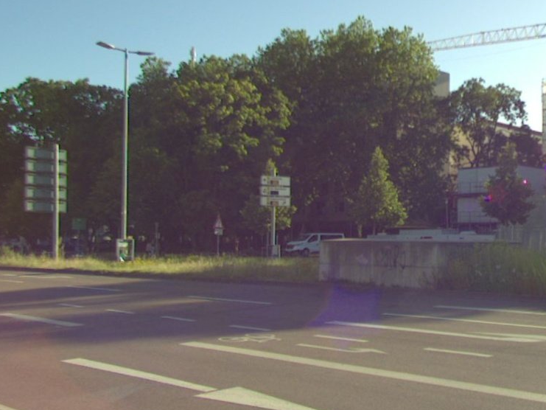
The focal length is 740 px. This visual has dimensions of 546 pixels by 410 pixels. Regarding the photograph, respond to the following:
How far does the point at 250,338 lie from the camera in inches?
416

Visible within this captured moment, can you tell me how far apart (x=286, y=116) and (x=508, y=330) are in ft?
190

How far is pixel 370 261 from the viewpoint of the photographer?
17563 millimetres

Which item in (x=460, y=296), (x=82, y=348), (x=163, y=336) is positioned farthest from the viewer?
(x=460, y=296)

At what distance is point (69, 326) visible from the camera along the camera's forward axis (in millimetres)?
12988

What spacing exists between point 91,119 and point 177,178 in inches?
499

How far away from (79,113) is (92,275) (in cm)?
6002

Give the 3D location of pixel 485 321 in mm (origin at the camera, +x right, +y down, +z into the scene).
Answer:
(3401, 1813, 11379)

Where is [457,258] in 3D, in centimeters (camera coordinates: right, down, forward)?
(419, 117, 1627)

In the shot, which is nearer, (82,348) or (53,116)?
(82,348)

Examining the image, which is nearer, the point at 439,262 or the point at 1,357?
the point at 1,357

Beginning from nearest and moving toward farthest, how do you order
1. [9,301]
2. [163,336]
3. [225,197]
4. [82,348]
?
[82,348] → [163,336] → [9,301] → [225,197]

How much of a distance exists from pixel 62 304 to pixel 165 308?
2.92m

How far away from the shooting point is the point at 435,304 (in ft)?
47.3

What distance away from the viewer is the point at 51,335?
12.0 meters

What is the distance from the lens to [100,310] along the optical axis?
15.4m

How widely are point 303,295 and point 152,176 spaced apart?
47.7 metres

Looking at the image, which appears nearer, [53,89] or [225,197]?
[225,197]

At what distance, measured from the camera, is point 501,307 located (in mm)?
13080

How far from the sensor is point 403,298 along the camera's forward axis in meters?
15.7

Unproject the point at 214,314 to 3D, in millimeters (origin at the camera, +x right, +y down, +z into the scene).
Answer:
(-1025, 1964, 13970)

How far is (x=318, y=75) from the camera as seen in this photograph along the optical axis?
80.5 meters

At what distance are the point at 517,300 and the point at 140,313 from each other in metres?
7.31
